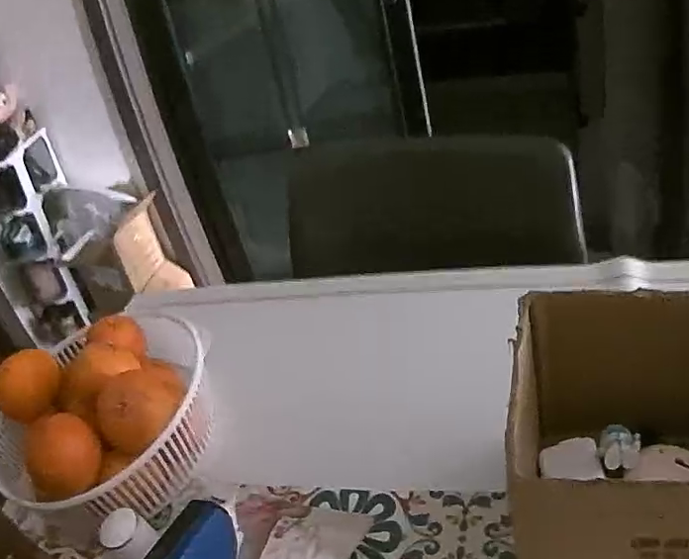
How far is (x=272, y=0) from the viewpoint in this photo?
4.872 ft

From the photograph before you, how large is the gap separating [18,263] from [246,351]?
1.495 m

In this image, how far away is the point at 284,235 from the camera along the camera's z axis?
194.6 cm

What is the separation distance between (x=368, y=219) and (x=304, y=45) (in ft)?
3.169

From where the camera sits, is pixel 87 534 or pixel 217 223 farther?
pixel 217 223

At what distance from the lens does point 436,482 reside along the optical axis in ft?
1.527

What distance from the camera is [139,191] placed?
70.85 inches

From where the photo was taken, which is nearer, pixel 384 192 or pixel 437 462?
pixel 437 462

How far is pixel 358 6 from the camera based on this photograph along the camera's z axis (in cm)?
143.4

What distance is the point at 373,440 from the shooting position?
1.704ft

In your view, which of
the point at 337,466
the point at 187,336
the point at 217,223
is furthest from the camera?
the point at 217,223

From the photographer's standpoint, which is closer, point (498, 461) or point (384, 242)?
point (498, 461)

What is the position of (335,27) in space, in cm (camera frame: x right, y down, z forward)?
(-4.9, -64.9, 148.6)

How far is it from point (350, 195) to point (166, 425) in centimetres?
38.5

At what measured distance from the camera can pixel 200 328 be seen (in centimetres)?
73.8

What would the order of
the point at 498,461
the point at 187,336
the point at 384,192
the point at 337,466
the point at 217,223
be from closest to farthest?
the point at 498,461 → the point at 337,466 → the point at 187,336 → the point at 384,192 → the point at 217,223

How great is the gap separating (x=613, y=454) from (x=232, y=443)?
34.9cm

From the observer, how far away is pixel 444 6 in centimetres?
151.7

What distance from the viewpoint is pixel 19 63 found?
5.369ft

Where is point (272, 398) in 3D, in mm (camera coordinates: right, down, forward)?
(-74, 117, 602)

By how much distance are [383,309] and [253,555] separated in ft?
1.128

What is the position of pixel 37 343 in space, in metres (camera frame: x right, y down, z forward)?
(-1.133, 0.201, 2.009)

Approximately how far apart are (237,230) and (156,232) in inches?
10.55
